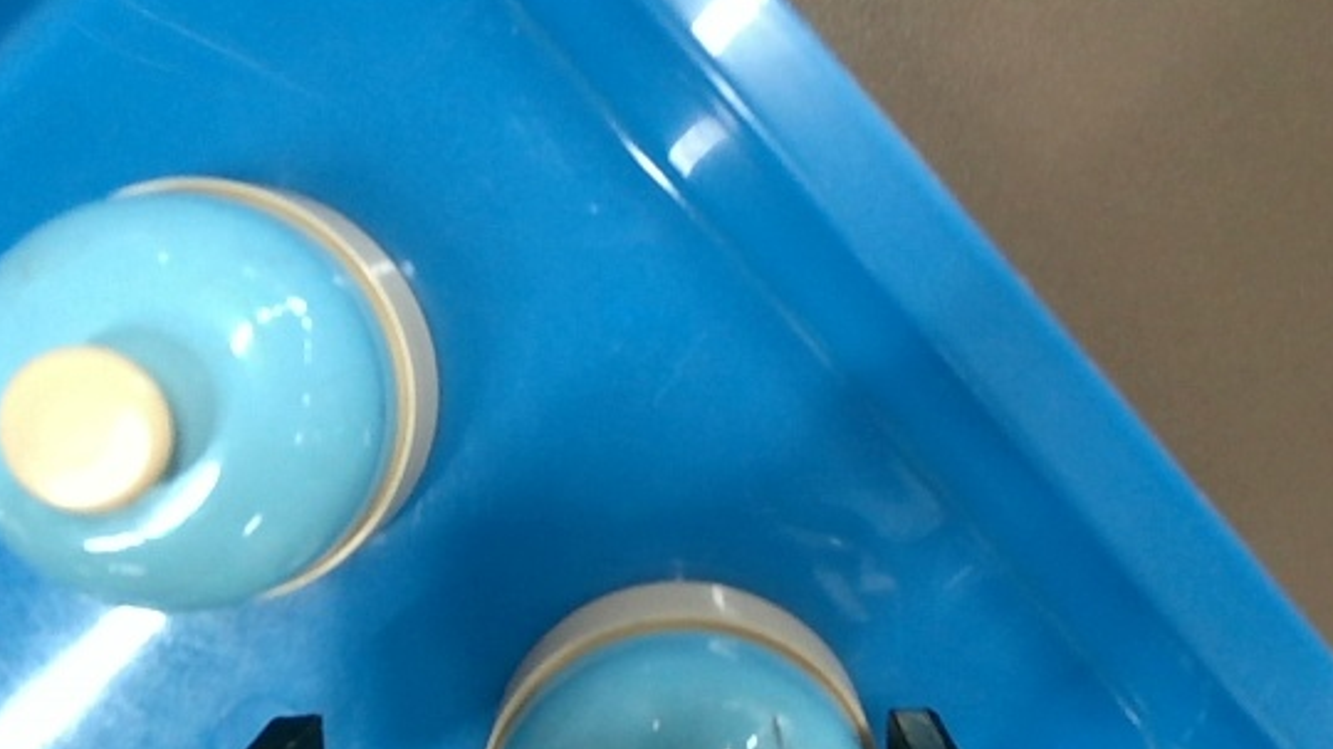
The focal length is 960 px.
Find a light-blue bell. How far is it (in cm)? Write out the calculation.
Position in the image: (194, 376)
Endpoints: (133, 190), (247, 597)
Apparent span = √((247 − 133)² + (597 − 190)²) = 423 px
True span ≈ 5.7 cm
Depth = focal length × true span ÷ apparent span = 960 × 5.7 ÷ 423 = 12.9 cm
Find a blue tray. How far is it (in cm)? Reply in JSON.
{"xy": [743, 354], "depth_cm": 15.5}
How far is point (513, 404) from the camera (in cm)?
15.6
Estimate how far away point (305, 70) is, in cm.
15.0
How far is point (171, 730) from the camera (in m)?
0.16
